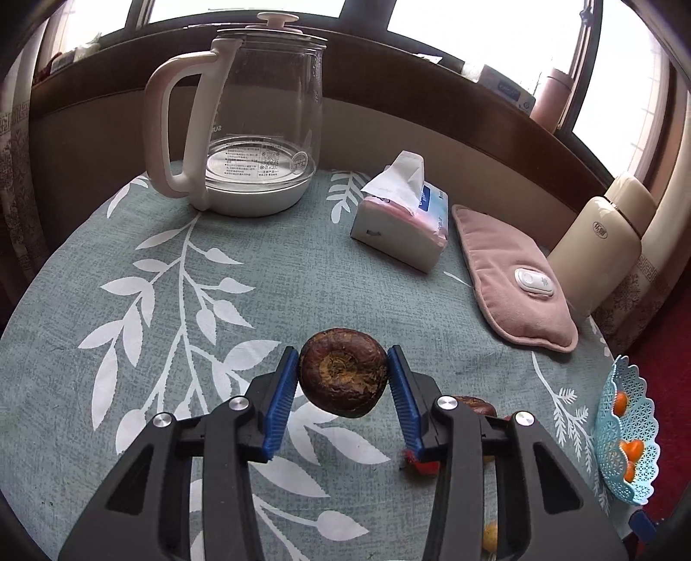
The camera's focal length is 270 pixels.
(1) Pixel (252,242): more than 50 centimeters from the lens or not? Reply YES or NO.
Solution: NO
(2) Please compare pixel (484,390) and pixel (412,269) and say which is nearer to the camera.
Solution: pixel (484,390)
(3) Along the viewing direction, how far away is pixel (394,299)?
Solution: 21.6 centimeters
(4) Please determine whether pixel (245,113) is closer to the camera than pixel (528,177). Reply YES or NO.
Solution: YES
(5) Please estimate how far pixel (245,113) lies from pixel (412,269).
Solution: 22.5 centimeters
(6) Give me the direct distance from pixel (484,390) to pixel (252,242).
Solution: 23.3 centimeters
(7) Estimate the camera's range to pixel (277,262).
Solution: 21.1 centimeters
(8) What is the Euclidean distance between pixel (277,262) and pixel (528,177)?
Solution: 50.8 centimeters
